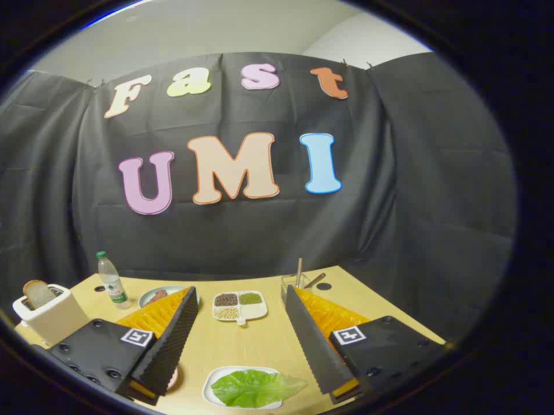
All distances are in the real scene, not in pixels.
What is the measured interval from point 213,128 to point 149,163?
350 mm

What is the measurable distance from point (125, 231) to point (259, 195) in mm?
681

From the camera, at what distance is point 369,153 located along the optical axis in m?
0.846

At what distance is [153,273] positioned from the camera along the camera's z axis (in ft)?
2.373

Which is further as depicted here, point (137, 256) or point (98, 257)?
point (137, 256)

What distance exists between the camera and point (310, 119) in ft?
2.731

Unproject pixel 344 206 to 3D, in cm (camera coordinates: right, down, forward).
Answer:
(31.6, -0.7, 84.3)

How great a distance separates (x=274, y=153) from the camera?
2.645ft

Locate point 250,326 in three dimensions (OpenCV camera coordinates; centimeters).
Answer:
(-5.7, 37.1, 41.6)

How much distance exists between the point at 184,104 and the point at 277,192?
67.6cm

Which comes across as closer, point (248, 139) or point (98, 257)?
point (98, 257)

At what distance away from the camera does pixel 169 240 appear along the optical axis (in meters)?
0.750

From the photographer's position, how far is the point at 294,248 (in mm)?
835

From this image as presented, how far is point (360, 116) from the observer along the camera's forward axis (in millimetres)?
860

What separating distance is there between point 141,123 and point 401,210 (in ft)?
4.688

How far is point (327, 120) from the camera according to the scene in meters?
0.848

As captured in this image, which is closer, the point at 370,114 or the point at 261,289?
the point at 261,289

